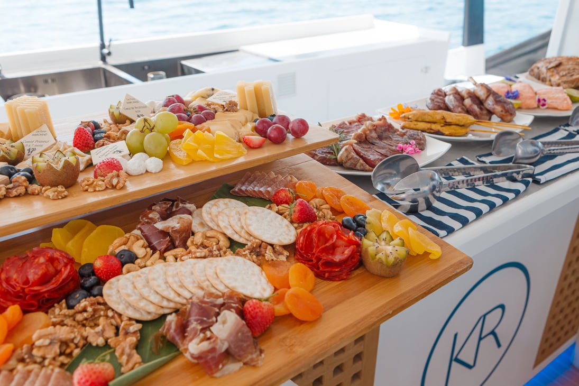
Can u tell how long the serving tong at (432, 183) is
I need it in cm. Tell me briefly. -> It measures roughly 23.5 cm.
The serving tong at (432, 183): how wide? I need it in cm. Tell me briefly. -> It's about 4.9 cm across.
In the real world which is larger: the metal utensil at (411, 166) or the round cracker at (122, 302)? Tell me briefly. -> The metal utensil, in real size.
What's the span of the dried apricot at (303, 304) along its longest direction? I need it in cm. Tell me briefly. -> I make the dried apricot at (303, 304) about 4.4 cm.
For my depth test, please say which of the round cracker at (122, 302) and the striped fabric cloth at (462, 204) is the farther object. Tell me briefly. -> The striped fabric cloth.
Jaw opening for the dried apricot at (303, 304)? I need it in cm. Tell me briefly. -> Around 2.9 cm, I'd say.
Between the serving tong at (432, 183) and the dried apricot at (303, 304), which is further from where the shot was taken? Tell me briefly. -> The farther one is the serving tong.
